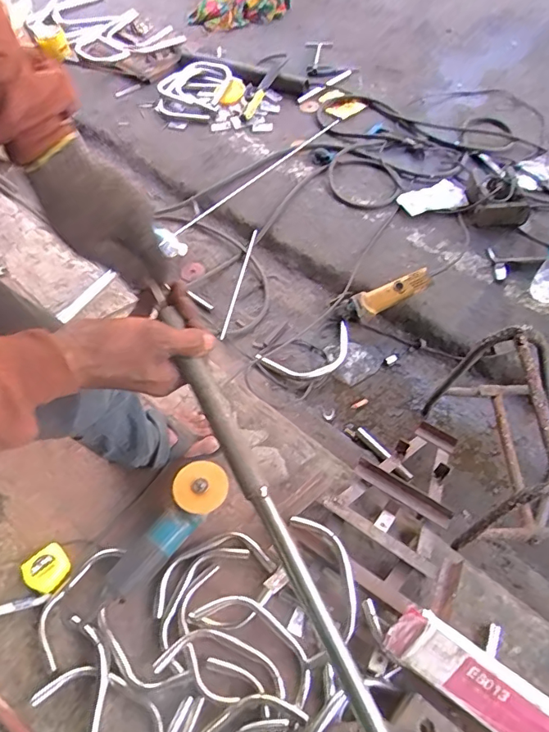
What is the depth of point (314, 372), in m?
1.246
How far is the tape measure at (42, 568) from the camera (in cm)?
88.5
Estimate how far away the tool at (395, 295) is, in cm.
129.5
